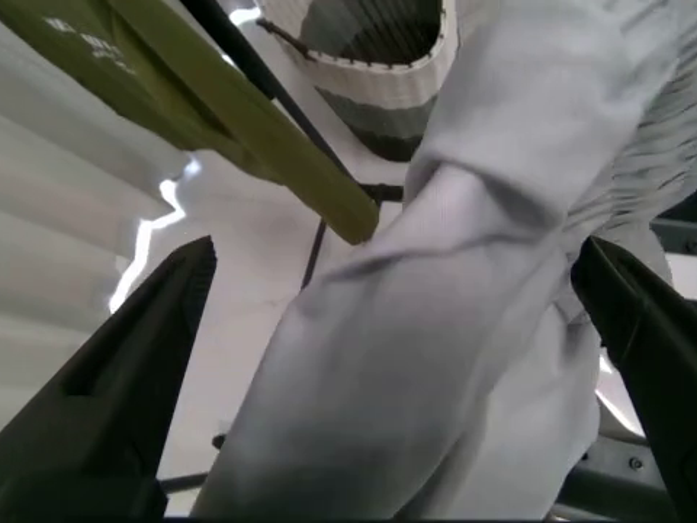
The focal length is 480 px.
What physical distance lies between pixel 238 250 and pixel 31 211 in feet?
1.74

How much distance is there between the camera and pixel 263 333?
1277 millimetres

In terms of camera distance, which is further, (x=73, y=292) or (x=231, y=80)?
(x=73, y=292)

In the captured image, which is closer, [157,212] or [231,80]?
[231,80]

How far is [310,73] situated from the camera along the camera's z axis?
92.7 centimetres

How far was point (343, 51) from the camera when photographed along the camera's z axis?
1269 mm

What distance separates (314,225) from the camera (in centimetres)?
131.8

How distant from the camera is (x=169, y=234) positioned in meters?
1.51

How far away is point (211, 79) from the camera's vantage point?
1.637 feet

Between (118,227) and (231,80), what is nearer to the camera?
(231,80)

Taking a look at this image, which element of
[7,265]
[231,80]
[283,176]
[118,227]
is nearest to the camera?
[231,80]

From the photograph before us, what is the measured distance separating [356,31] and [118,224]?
90.2 cm

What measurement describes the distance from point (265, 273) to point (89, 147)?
584 mm

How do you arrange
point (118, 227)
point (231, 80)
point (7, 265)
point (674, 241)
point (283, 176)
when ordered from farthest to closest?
1. point (118, 227)
2. point (7, 265)
3. point (283, 176)
4. point (231, 80)
5. point (674, 241)

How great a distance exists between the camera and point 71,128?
1.23 m

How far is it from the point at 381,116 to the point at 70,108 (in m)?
0.82

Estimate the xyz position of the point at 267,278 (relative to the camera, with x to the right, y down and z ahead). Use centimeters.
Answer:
(-22.4, 4.7, 132.8)

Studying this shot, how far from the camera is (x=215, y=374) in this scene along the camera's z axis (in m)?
1.30

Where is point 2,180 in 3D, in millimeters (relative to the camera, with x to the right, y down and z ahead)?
(-824, -192, 1128)

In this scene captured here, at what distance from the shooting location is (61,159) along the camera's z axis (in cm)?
123.0

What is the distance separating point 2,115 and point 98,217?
14.29 inches

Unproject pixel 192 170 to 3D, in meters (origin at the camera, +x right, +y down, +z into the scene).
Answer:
(-0.513, -0.299, 1.565)

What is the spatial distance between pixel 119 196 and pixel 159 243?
187 mm
